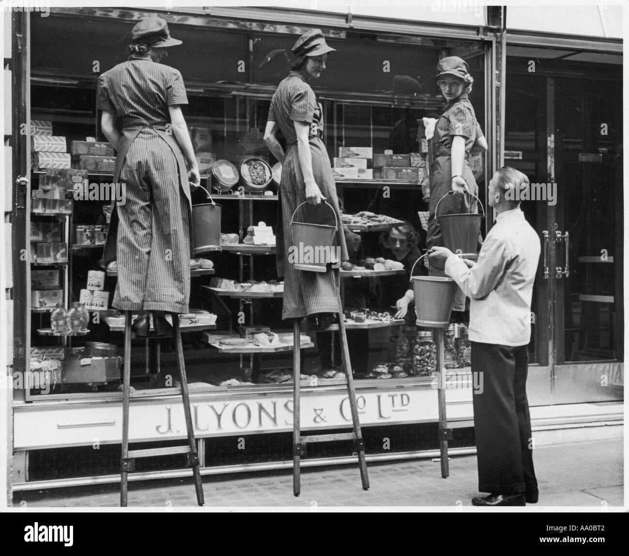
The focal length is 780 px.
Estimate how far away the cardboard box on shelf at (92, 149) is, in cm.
595.3
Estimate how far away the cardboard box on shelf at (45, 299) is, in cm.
573.4
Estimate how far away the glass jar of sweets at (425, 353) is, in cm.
668.0
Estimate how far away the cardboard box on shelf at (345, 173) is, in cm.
664.8
